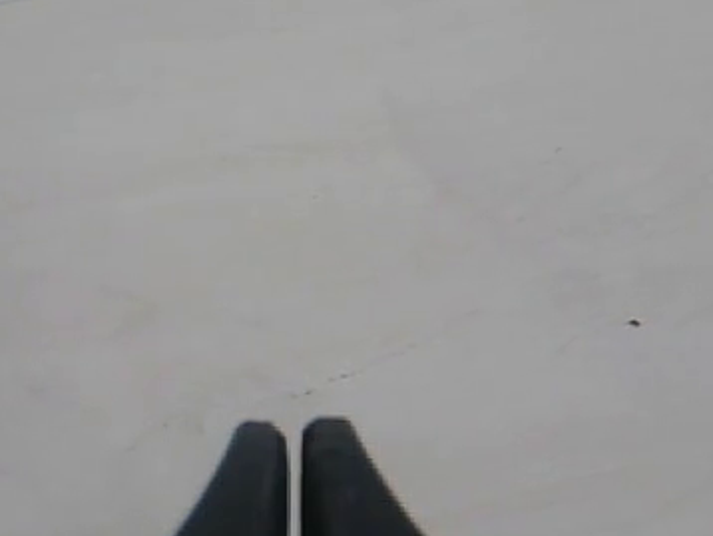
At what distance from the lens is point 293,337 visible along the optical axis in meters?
0.384

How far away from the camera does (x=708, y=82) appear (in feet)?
1.649

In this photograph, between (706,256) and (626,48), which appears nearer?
(706,256)

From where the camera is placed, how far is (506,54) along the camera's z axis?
53.9 centimetres

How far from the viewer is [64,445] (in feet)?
1.154

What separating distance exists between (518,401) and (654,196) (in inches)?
5.34

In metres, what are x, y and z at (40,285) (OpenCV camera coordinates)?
(-0.137, 0.008, 0.421)

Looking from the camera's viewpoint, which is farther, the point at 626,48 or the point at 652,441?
the point at 626,48

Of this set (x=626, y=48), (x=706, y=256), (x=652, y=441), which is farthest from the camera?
(x=626, y=48)

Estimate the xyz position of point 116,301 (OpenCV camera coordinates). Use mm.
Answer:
(-101, 14, 409)

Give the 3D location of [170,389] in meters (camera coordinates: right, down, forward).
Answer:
(-0.070, 0.046, 0.368)

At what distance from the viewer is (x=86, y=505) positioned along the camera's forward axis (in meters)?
0.331

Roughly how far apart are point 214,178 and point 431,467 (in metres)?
0.201

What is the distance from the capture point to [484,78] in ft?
1.715

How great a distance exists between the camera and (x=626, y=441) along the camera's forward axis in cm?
33.5

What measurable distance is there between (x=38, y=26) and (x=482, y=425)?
426 mm

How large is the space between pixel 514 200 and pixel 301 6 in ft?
0.783

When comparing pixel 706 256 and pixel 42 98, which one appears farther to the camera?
pixel 42 98

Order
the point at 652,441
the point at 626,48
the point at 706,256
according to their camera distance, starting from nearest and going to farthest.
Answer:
the point at 652,441 → the point at 706,256 → the point at 626,48

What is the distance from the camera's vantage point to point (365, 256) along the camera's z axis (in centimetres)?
41.8

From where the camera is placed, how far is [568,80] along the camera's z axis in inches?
20.25

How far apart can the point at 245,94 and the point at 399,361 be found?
0.220m

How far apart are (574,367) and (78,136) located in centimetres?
29.0
